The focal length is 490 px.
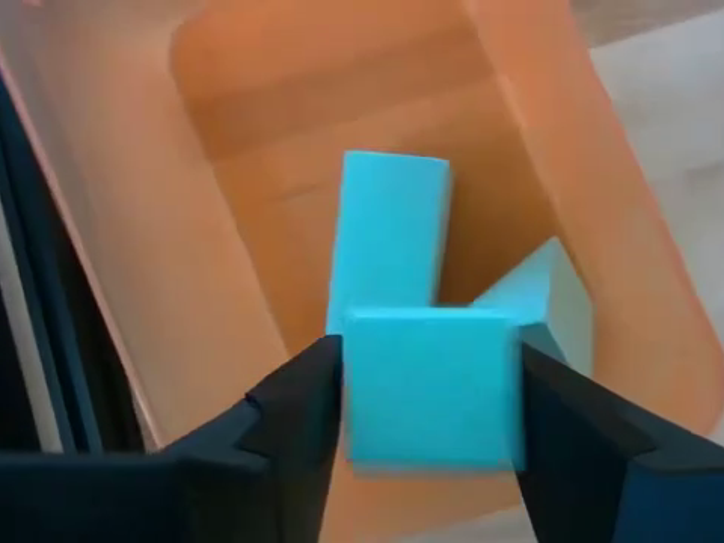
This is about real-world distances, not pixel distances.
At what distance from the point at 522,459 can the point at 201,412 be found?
0.11 meters

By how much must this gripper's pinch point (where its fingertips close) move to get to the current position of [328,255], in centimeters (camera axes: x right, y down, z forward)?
(-2.7, -2.6, 7.1)

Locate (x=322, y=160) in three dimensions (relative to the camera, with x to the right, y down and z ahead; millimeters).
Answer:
(-14, -40, 178)

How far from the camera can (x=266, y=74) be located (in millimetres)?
181

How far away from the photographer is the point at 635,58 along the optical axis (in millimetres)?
148

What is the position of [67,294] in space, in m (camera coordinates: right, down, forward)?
(-0.114, 0.009, 0.193)

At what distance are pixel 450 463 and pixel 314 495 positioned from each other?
0.02 meters

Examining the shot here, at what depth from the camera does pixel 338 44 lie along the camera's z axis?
0.17 metres

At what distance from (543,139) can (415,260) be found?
0.200ft

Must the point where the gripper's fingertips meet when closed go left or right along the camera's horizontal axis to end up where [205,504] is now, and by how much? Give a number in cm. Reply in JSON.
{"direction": "left", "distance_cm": 2.6}

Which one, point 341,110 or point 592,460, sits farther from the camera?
point 341,110

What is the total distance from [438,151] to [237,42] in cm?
8.6

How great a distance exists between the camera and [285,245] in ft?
0.60

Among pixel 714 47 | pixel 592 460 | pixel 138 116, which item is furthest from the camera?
pixel 138 116

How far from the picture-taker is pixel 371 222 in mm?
141

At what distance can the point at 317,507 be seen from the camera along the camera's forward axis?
0.08 metres

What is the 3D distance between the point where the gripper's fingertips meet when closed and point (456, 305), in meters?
0.06

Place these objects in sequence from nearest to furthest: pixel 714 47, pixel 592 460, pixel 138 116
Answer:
pixel 592 460
pixel 714 47
pixel 138 116

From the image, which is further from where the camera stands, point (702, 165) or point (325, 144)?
point (325, 144)

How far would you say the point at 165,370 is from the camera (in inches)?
5.73

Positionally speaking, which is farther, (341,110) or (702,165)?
(341,110)

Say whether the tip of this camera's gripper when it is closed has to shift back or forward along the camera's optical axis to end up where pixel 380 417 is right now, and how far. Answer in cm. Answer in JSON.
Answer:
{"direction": "back", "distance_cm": 2.5}

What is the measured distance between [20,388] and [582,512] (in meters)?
0.24

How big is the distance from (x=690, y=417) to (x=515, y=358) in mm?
103

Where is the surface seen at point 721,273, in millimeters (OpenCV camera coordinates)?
(111, 1, 146)

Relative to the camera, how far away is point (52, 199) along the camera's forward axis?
19.3 cm

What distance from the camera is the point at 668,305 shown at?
5.92 inches
